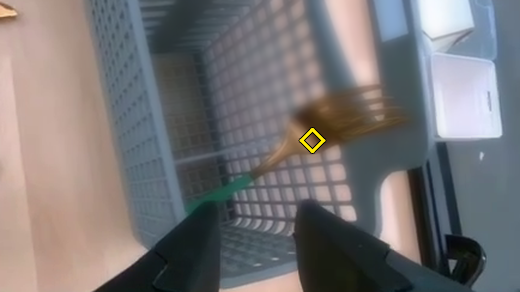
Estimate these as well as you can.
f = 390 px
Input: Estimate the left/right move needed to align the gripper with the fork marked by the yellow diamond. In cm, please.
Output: 3.6 right
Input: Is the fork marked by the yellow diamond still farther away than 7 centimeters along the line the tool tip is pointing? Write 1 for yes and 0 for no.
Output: 1
